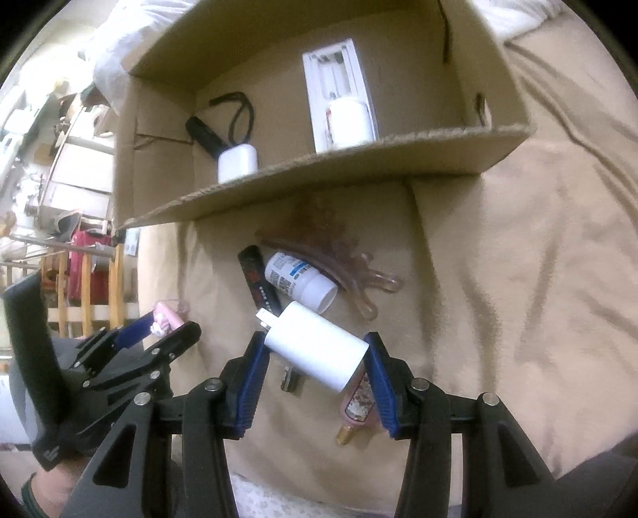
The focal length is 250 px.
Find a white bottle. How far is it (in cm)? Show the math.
Position in the image: (299, 279)
Opposite edges: (267, 262), (331, 303)
Size in the image = √((331 − 267)² + (303 − 262)²) = 76 px
Physical size ≈ 5.1 cm
Distance = focal length × physical size / size in the image = 250 × 5.1 / 76 = 16.8 cm
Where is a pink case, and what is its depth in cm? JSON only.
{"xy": [168, 313], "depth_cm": 18.2}
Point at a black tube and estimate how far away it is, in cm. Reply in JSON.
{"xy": [259, 283], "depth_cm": 18.4}
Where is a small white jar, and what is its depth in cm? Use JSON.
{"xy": [351, 119], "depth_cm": 11.9}
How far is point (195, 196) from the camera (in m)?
0.11
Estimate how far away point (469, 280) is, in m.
0.12
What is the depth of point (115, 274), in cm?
109.8
